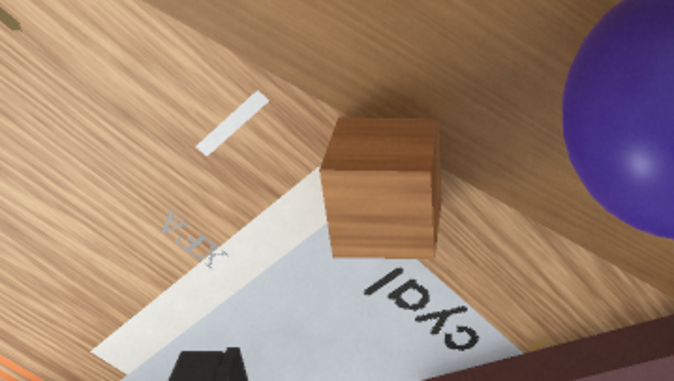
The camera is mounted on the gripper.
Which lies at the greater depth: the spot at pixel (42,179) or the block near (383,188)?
The spot at pixel (42,179).

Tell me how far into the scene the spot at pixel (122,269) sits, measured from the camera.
302 mm.

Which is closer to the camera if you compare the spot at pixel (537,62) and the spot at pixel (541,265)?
The spot at pixel (537,62).

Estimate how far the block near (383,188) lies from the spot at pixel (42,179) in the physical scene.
124 mm.

